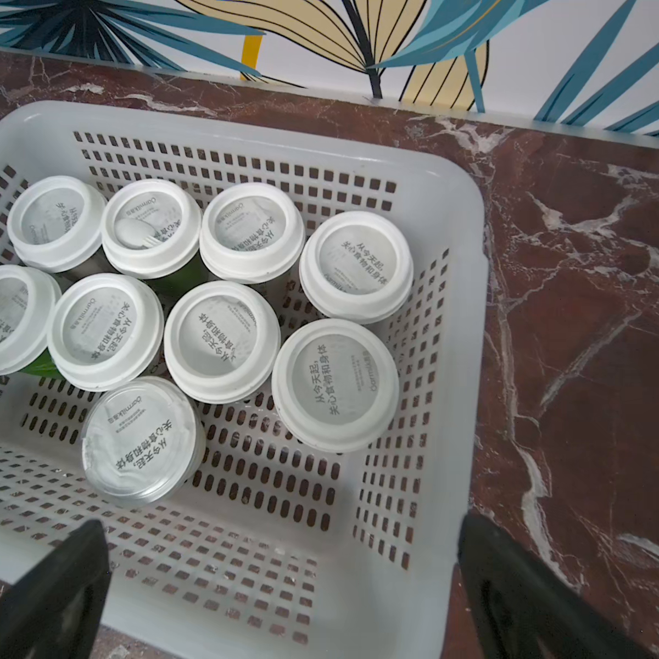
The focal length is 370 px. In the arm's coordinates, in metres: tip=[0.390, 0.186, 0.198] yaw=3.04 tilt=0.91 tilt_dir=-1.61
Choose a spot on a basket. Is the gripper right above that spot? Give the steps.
Basket: pixel (296, 554)
Going straight down, the gripper lands at: (303, 521)
Gap right in the picture ~ -0.003 m
Gap up in the picture ~ -0.016 m
Picture right, in the arm's axes = (cos(yaw), sin(yaw)) = (cos(3.04), sin(3.04)) = (-0.995, 0.101)
Picture up, in the arm's axes = (-sin(yaw), cos(yaw)) = (-0.101, -0.995)
Move = gap right * picture right + gap up * picture up = -0.003 * (-0.995, 0.101) + (-0.016) * (-0.101, -0.995) = (0.005, 0.016) m
Target = tip + move = (0.390, 0.186) + (0.005, 0.016) = (0.395, 0.202) m
Length of the move = sqrt(0.005**2 + 0.016**2) = 0.017 m
Lined up (within 0.02 m)? 0.017 < 0.02, so yes
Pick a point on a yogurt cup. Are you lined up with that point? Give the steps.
Yogurt cup: pixel (333, 369)
Going straight down, the gripper lands at: (303, 521)
Gap right in the picture ~ 0.021 m
Gap up in the picture ~ 0.078 m
Picture right, in the arm's axes = (cos(yaw), sin(yaw)) = (cos(3.04), sin(3.04)) = (-0.995, 0.101)
Picture up, in the arm's axes = (-sin(yaw), cos(yaw)) = (-0.101, -0.995)
Move = gap right * picture right + gap up * picture up = 0.021 * (-0.995, 0.101) + 0.078 * (-0.101, -0.995) = (-0.029, -0.075) m
Target = tip + move = (0.390, 0.186) + (-0.029, -0.075) = (0.361, 0.111) m
Length of the move = sqrt((-0.029)**2 + (-0.075)**2) = 0.080 m
Lined up (within 0.02 m)? 0.080 >= 0.02, so no
